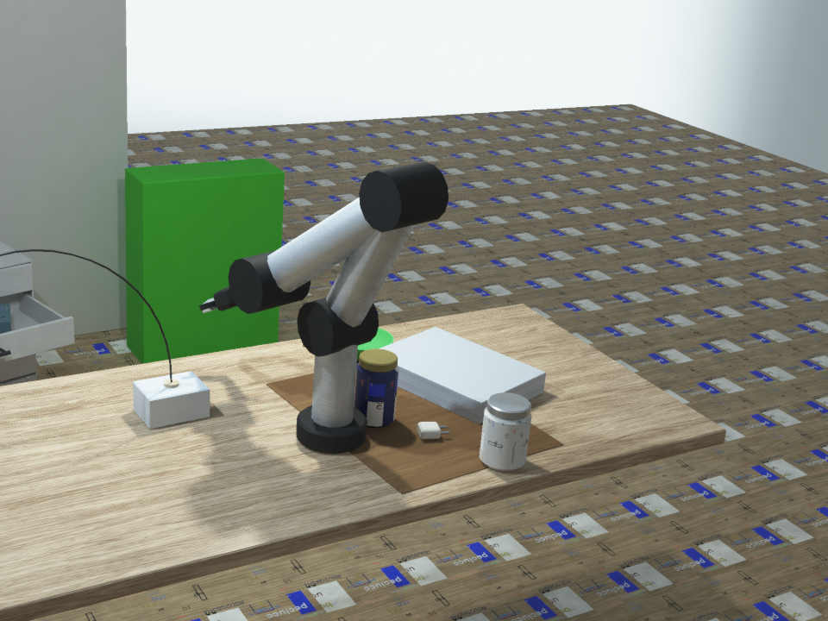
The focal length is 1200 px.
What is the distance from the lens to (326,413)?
184.0 centimetres

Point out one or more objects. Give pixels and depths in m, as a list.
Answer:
- jar (505, 431): 1.803 m
- box (461, 373): 2.054 m

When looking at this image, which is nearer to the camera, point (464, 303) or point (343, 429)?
point (343, 429)

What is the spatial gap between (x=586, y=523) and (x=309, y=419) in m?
1.452

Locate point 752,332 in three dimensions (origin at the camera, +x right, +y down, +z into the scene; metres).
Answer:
(1.249, 0.081, 4.440)

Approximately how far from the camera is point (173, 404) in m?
1.877

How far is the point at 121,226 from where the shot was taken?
12.732ft

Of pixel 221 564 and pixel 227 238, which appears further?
pixel 227 238

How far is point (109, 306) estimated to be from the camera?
156.07 inches

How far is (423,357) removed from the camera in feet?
6.893

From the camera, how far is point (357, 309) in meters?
1.755

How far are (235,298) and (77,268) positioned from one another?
7.274 ft

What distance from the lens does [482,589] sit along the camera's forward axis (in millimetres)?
2819

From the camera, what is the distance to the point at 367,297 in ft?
5.713

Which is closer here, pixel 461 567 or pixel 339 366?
pixel 339 366

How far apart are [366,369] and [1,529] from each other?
1.950ft

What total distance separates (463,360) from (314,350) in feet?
1.262

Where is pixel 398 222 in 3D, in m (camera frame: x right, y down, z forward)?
(-0.021, -0.117, 1.607)
